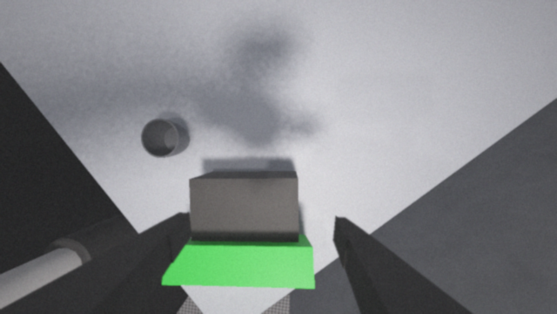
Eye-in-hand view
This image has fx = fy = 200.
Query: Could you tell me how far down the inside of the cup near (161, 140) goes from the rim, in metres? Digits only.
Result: 0.042
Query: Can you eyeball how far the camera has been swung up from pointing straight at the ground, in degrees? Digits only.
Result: 4
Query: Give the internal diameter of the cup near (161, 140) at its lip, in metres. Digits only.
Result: 0.052
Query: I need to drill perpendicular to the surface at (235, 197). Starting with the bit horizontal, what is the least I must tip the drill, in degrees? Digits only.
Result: 90
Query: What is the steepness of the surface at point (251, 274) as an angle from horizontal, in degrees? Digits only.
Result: 18
